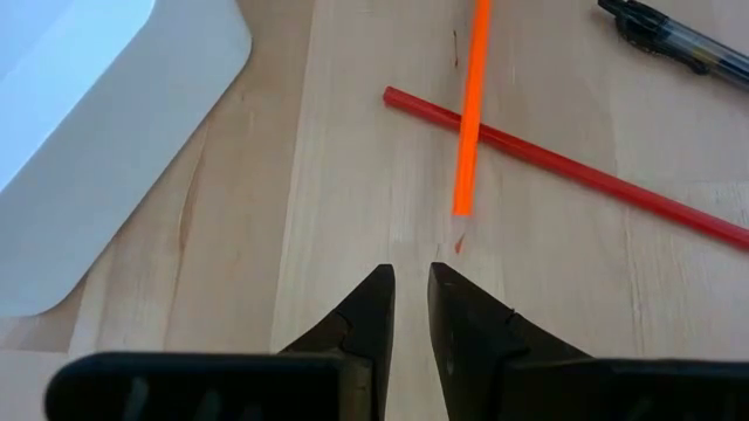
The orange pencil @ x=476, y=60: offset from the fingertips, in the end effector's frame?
Right by 3.4cm, up by 6.3cm and forward by 8.5cm.
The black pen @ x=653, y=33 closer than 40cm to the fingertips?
Yep.
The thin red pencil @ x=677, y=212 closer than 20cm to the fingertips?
Yep.
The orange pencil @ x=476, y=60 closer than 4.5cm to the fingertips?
Nope.
